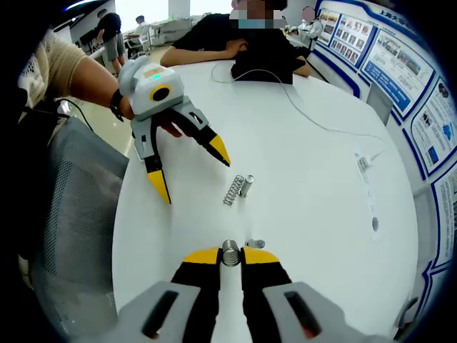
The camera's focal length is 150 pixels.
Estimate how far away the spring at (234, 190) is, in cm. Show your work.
Real span ≈ 5.4 cm
Opposite edges: (227, 204), (241, 177)
Span in the image = √((241 - 227)² + (204 - 177)²) = 30 px
Depth = focal length × real span / span in the image = 150 × 5.4 / 30 = 27.0 cm
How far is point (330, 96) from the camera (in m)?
0.480
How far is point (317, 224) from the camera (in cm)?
23.9
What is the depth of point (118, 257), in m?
0.175
